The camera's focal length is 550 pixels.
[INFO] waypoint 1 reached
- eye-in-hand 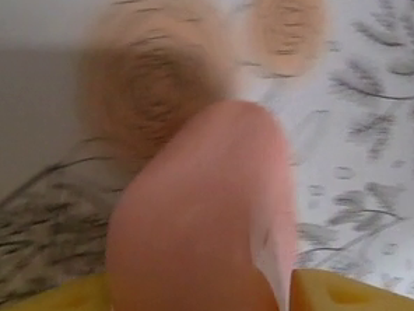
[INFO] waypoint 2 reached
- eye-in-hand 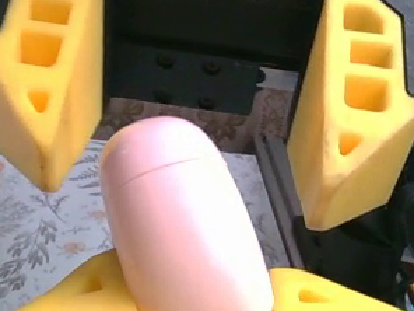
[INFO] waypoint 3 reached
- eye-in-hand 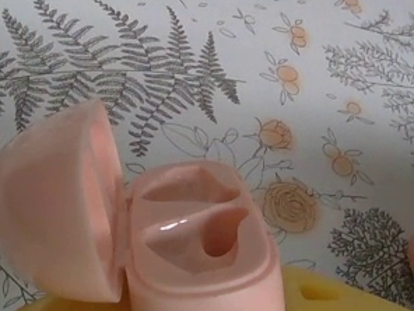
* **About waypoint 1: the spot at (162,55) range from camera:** 11 centimetres.
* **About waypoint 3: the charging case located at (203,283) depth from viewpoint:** 7 centimetres.
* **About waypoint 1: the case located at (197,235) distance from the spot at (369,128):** 10 centimetres.
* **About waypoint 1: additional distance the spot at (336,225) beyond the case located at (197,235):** 8 centimetres.
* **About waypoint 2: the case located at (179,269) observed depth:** 7 centimetres.
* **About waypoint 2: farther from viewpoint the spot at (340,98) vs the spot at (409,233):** The spot at (409,233).
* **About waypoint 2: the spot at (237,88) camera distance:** 19 centimetres.
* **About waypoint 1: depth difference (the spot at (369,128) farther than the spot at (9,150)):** 7 centimetres.
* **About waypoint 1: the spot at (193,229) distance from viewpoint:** 8 centimetres.
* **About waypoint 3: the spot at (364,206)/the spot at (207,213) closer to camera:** The spot at (207,213).
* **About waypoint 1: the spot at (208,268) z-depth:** 8 centimetres.
